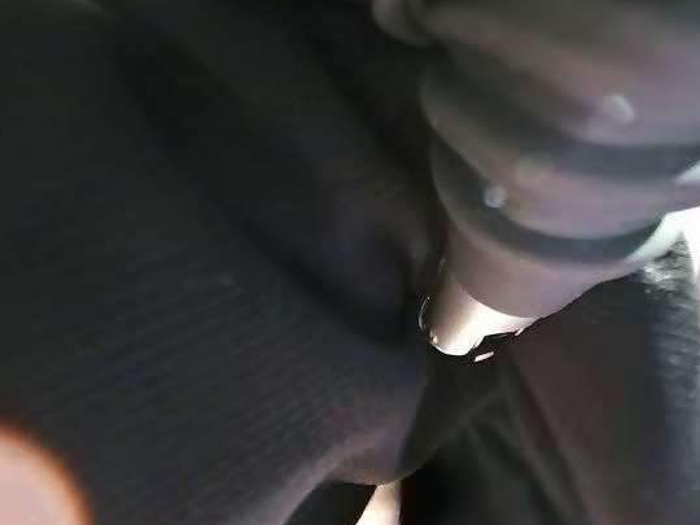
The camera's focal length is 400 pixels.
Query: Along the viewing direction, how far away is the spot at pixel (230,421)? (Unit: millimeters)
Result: Roughly 62mm.
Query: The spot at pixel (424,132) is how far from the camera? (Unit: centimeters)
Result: Roughly 7.2cm.
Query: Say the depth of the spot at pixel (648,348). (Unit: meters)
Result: Roughly 0.068m.
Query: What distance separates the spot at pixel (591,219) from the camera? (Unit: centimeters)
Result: Roughly 6.2cm.
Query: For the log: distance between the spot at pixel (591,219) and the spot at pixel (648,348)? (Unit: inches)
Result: Roughly 1.0in.
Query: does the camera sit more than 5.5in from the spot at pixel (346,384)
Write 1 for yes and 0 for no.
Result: 0
